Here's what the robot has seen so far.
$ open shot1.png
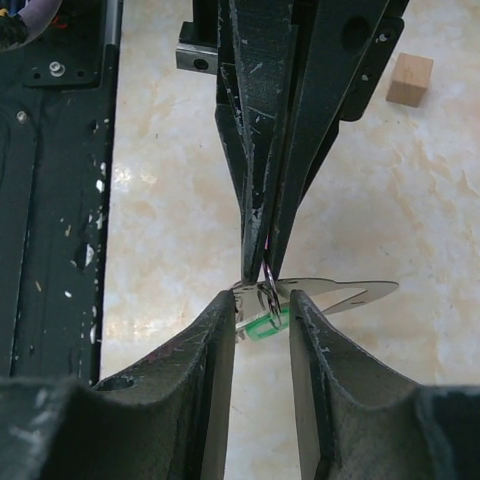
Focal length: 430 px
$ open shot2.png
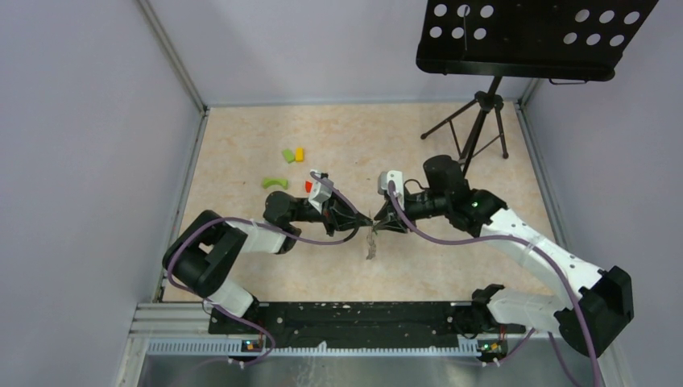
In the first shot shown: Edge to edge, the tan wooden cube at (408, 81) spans 3 cm.
